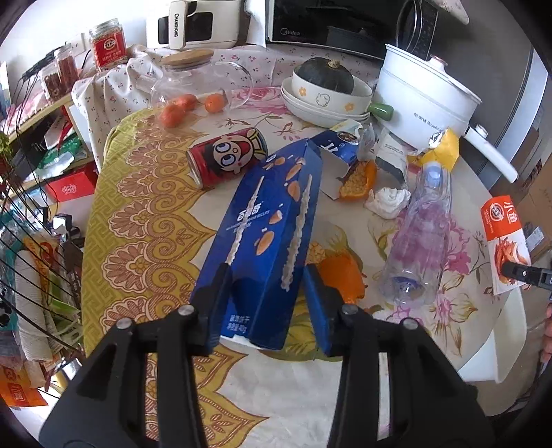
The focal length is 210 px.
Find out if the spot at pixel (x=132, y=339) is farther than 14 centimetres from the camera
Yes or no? no
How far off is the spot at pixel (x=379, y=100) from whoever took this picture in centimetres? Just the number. 33.3
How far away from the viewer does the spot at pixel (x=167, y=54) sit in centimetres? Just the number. 32.5
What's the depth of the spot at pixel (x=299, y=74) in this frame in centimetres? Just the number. 29.2
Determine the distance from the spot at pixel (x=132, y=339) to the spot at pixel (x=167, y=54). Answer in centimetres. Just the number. 51.4
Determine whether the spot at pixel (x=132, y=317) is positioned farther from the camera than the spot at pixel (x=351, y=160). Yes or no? no
